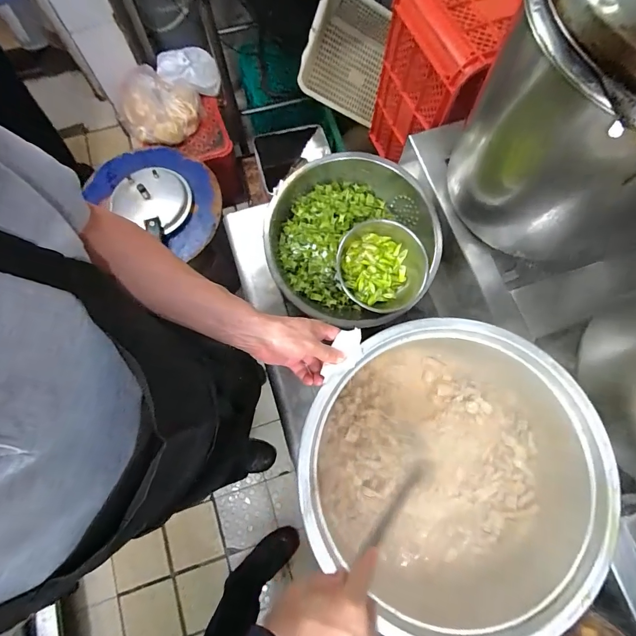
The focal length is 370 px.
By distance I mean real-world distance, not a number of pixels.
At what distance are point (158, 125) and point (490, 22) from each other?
1119 mm

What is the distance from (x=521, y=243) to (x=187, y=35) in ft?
5.58

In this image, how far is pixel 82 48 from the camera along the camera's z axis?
1287 mm

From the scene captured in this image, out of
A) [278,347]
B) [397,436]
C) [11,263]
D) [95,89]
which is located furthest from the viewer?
[95,89]

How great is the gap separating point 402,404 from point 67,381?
57.1 centimetres

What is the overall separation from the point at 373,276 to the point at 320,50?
105.2cm

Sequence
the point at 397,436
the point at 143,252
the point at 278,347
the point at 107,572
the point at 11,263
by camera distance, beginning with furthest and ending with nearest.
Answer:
the point at 107,572
the point at 397,436
the point at 278,347
the point at 143,252
the point at 11,263

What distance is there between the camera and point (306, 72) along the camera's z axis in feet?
4.39

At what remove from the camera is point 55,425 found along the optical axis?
0.24 meters

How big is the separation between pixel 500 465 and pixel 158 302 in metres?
0.62

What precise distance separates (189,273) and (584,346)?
26.48 inches

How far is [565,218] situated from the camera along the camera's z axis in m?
0.62

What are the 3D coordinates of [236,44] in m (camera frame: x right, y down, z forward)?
(-0.347, -1.172, 1.557)

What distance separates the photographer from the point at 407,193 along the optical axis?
73.2 cm

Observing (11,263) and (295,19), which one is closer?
(11,263)

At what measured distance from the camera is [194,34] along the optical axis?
1.56m

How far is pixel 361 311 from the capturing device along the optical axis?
0.77 meters

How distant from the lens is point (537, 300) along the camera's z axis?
2.346 feet

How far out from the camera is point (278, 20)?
4.627ft

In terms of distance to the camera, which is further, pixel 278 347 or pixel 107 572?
pixel 107 572

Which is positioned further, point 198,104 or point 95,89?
point 95,89

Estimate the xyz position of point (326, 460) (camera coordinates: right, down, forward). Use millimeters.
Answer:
(13, 244, 631)

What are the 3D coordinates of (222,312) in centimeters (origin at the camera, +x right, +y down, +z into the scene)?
(-12.4, -0.7, 47.8)
